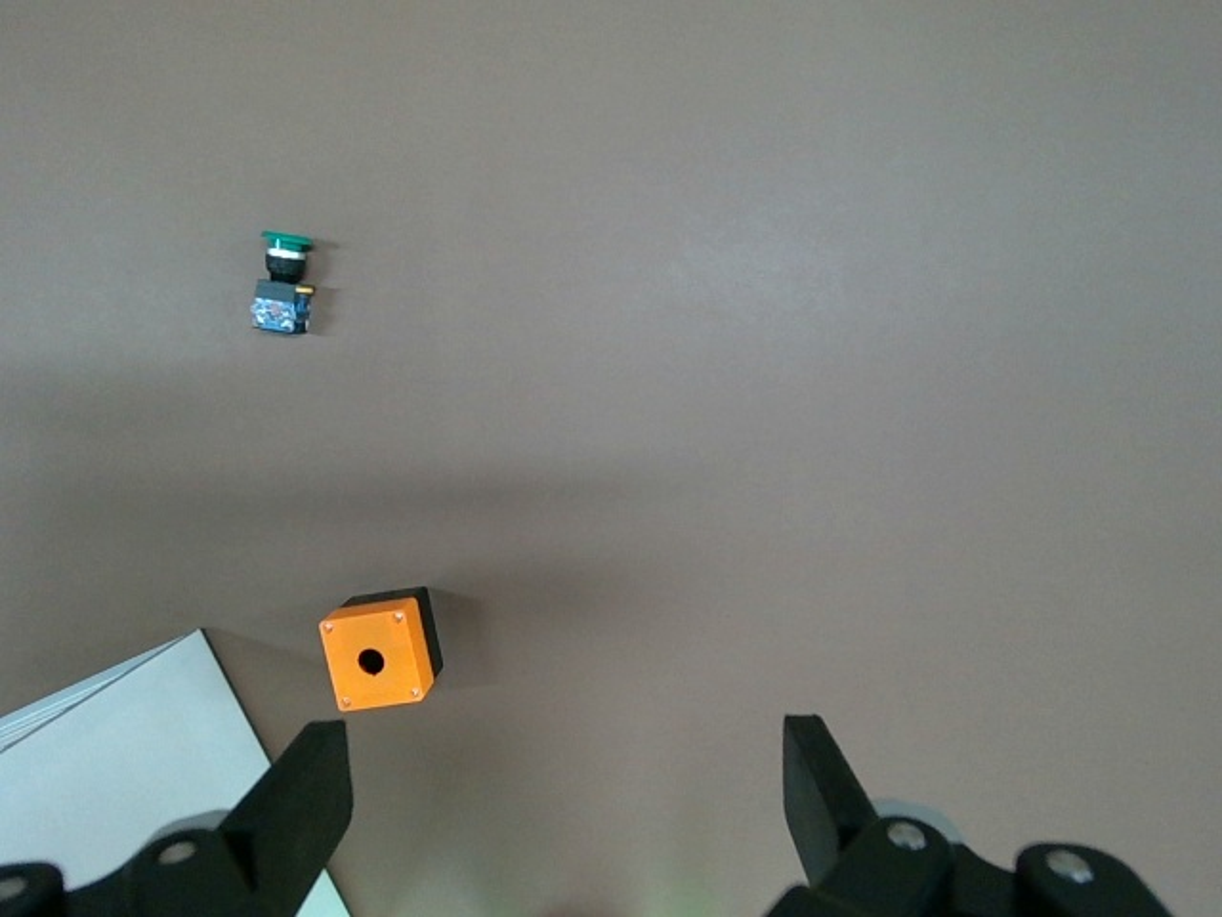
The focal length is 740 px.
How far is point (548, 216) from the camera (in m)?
0.595
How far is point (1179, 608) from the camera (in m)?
0.616
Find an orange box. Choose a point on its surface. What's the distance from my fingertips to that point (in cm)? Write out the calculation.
Where the fingertips would meet: at (566, 730), depth: about 16.4 cm
Orange box: at (379, 640), depth: about 58.6 cm
Ahead = object depth - fingertip depth = 58.6 - 16.4 = 42.2 cm
Right of the fingertips: about -17.7 cm
Down from the fingertips: about 8.3 cm
Distance = sqrt(ahead^2 + right^2 + down^2) = sqrt(42.2^2 + (-17.7)^2 + 8.3^2) = 46.5 cm
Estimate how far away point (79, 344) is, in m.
0.627
